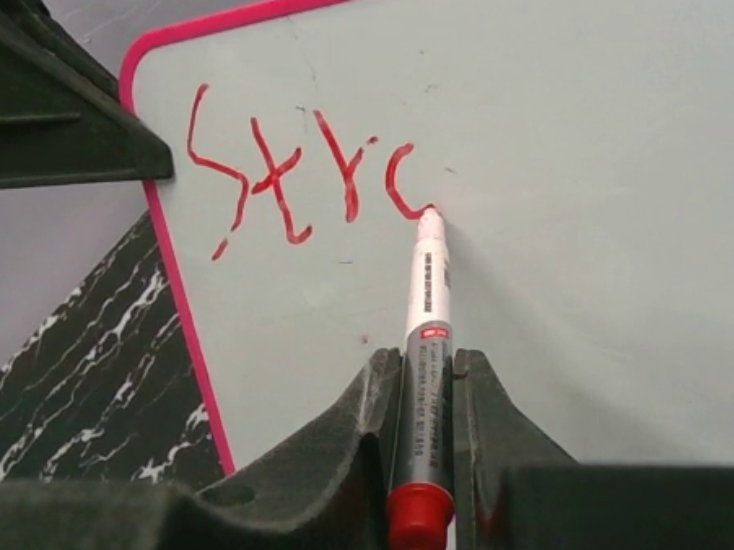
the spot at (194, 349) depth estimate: 0.30m
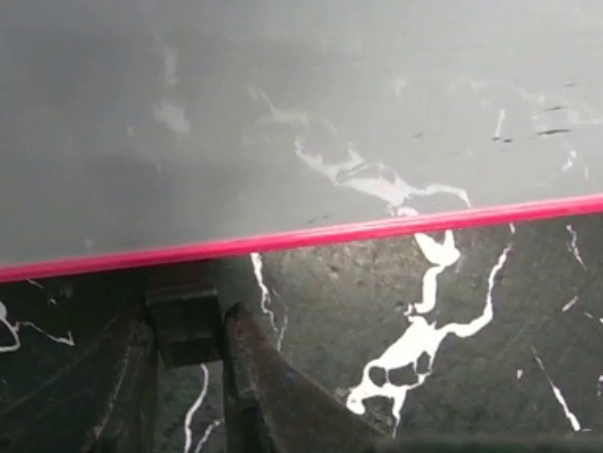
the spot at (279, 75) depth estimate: 0.14m
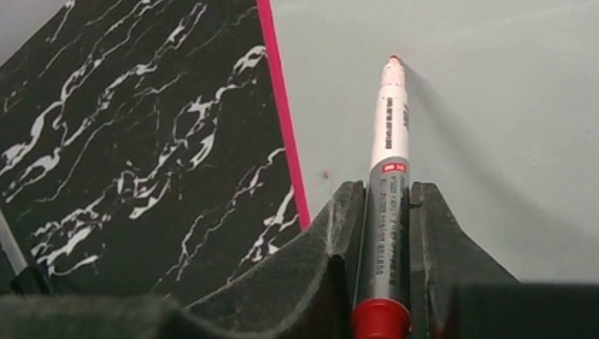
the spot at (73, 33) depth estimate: 0.59m
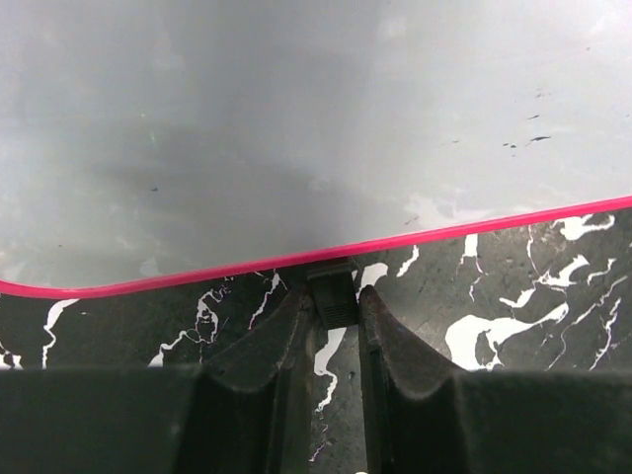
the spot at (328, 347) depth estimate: 0.17m
